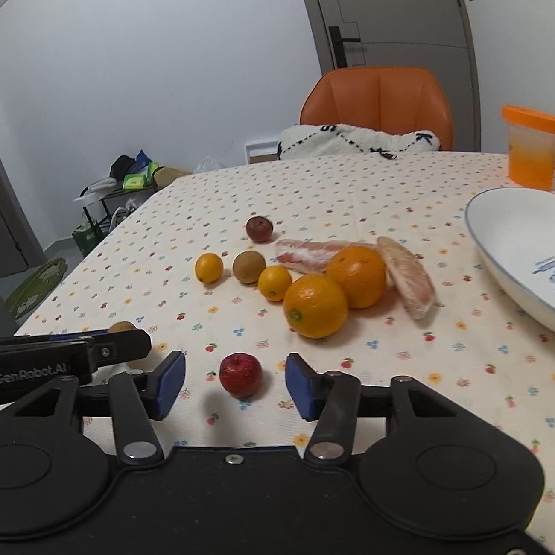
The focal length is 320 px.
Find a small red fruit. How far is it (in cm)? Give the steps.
Position in the image: (240, 375)
Edge pixels: (219, 376), (262, 376)
Size in the image = 262 - 219 = 43 px
True size ≈ 2.3 cm
Distance = focal length × true size / size in the image = 320 × 2.3 / 43 = 17.1 cm
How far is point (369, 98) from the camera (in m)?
0.778
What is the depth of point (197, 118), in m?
1.635
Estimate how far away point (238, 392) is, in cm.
16.5
